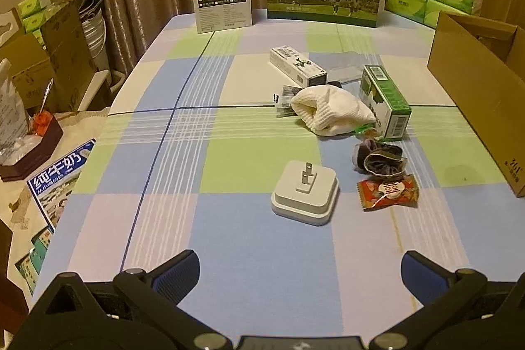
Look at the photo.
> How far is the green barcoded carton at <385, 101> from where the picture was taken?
From the viewpoint of this photo, the green barcoded carton at <385, 101> is 15.3 inches away.
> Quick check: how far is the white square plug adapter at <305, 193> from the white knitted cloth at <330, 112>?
The distance separating the white square plug adapter and the white knitted cloth is roughly 5.0 inches.
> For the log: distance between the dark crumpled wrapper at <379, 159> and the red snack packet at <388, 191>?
distance from the dark crumpled wrapper to the red snack packet is roughly 1.5 inches
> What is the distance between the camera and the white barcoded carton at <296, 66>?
Measured from the camera, the white barcoded carton at <296, 66> is 19.4 inches away.
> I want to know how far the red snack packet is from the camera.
The z-distance from the camera to the red snack packet is 13.1 inches.
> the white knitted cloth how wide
Measured across, the white knitted cloth comes to 3.2 inches.
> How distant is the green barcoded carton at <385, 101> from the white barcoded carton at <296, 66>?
Straight-line distance, the white barcoded carton at <296, 66> to the green barcoded carton at <385, 101>: 7.0 inches.
